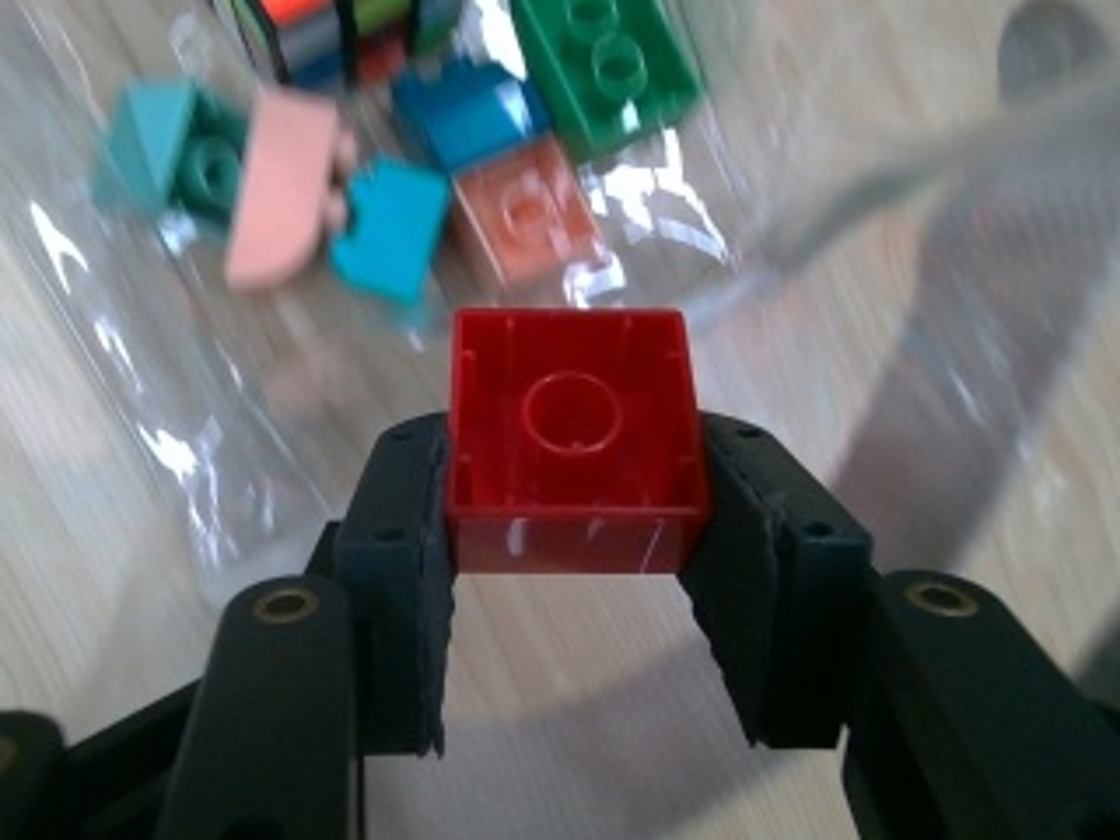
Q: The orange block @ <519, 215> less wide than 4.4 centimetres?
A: yes
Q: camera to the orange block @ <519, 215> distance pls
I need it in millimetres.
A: approximately 200 millimetres
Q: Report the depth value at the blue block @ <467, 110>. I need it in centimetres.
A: approximately 19.2 centimetres
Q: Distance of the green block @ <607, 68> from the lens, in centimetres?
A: approximately 18.7 centimetres
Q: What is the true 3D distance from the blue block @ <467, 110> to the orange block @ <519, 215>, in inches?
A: approximately 1.1 inches
